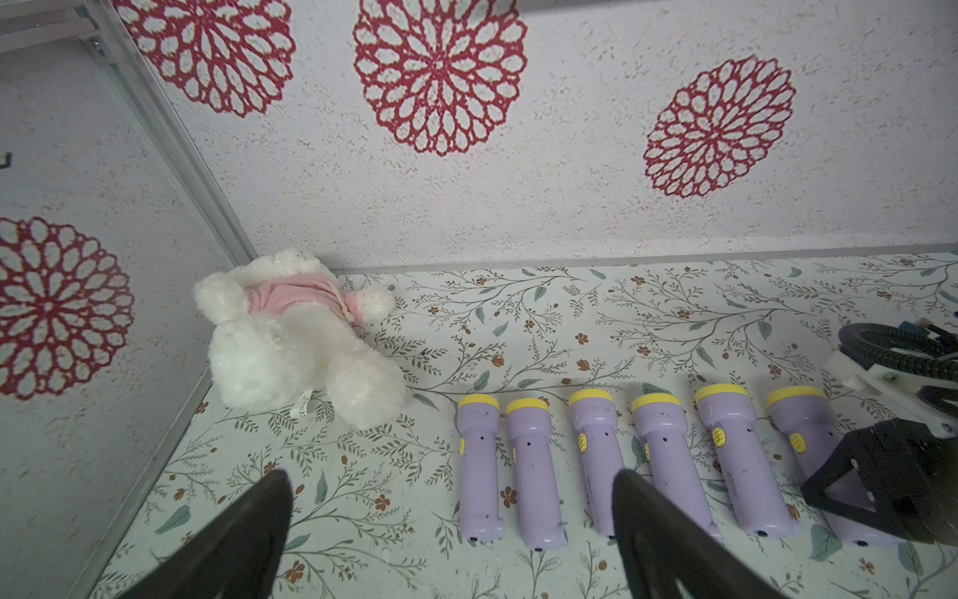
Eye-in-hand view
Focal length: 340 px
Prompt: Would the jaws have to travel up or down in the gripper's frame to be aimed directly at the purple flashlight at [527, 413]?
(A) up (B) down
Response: B

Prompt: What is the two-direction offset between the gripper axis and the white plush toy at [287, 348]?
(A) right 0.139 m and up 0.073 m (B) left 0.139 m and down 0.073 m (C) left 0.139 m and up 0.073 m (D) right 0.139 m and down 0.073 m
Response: B

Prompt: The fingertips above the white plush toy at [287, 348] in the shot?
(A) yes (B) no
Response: B

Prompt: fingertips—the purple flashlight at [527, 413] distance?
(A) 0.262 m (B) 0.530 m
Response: A

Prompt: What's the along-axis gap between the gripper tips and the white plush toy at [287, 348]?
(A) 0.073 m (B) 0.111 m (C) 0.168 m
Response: C

